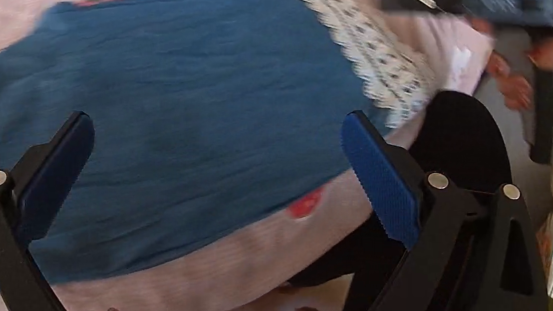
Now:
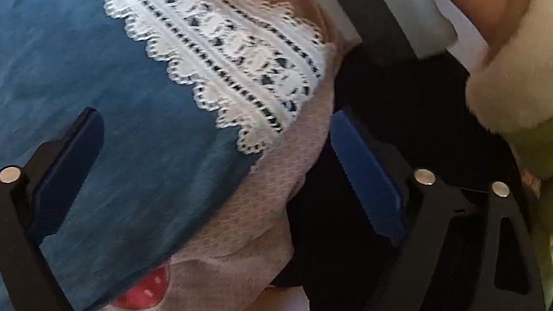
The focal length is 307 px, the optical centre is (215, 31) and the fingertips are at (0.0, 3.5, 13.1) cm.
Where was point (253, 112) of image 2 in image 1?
[397, 104]
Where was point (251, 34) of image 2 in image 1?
[403, 64]
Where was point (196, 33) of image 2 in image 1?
[371, 52]
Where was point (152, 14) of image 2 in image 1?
[346, 33]
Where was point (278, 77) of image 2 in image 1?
[413, 90]
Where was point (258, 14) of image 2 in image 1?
[408, 55]
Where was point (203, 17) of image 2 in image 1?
[377, 45]
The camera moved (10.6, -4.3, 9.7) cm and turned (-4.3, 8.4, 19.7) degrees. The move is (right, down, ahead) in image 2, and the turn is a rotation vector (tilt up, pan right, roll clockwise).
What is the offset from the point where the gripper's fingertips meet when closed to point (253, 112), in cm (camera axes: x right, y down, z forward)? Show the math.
Same point in image 1: (397, 104)
Lens distortion: too large to triangulate
Depth by eye ≈ 14.1 cm
Right of the camera ≈ 1.8 cm
Down from the camera ≈ 3.9 cm
From the fingertips = (right, down, depth) − fingertips = (1.8, 3.9, 14.1) − (0.0, 3.5, 13.1) = (1.8, 0.4, 1.0) cm
Is that point where the fingertips would close? maybe
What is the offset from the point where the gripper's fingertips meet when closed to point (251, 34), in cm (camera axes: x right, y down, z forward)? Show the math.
Same point in image 1: (403, 64)
Lens distortion: too large to triangulate
Depth by eye ≈ 15.7 cm
Right of the camera = (x − centre x) × depth / focal length = (251 − 215) × 15.7 / 307 = 1.8 cm
Down from the camera = (y − centre y) × depth / focal length = (34 − 31) × 15.7 / 307 = 0.2 cm
From the fingertips = (right, down, depth) − fingertips = (1.8, 0.2, 15.7) − (0.0, 3.5, 13.1) = (1.8, -3.3, 2.6) cm
Is that point where the fingertips would close? no
